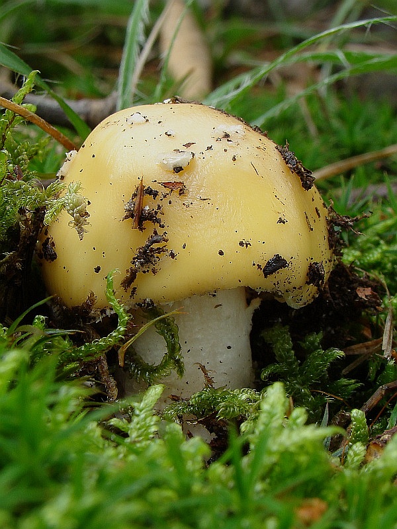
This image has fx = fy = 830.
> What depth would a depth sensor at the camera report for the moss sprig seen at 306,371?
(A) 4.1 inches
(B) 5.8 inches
(B) 5.8 inches
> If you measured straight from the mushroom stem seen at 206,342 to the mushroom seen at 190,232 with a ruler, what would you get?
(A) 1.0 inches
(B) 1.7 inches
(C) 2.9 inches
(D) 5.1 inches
(A) 1.0 inches
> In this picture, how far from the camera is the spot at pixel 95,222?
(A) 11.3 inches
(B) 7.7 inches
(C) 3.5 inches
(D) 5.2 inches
(D) 5.2 inches
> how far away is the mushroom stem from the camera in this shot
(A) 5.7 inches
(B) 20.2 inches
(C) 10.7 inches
(A) 5.7 inches
